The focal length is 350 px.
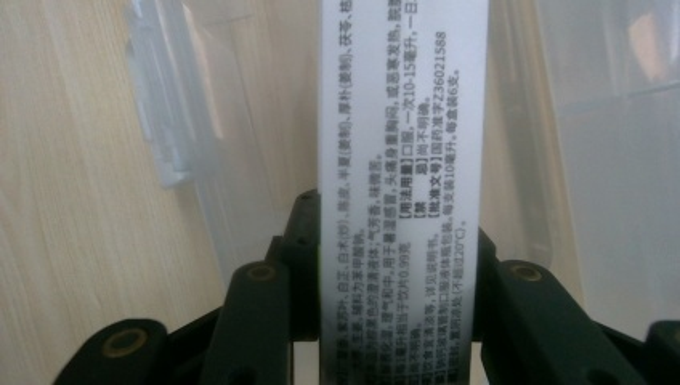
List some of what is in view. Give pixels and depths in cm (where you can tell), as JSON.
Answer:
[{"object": "box wall", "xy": [174, 121]}, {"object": "carton", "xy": [401, 161], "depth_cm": 6.7}]

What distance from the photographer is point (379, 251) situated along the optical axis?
69 millimetres

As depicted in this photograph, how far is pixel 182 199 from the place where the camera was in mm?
215

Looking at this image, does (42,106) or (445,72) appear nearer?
(445,72)

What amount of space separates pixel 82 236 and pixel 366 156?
0.22 m

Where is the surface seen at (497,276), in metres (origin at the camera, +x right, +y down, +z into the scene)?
(0.034, 0.018, 0.074)

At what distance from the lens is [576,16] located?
0.721ft

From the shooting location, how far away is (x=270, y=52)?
8.26 inches

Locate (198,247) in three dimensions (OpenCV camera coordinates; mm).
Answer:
(-89, 34, 219)

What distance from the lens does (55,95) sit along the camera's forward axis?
0.21 meters

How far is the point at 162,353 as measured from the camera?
59 millimetres

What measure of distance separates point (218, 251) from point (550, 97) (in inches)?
9.32

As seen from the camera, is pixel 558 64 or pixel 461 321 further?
pixel 558 64

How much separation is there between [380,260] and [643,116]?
0.863ft

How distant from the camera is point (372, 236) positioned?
0.07 metres

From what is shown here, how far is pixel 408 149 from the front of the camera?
0.07 meters

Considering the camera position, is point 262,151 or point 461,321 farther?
point 262,151

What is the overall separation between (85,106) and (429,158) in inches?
8.82
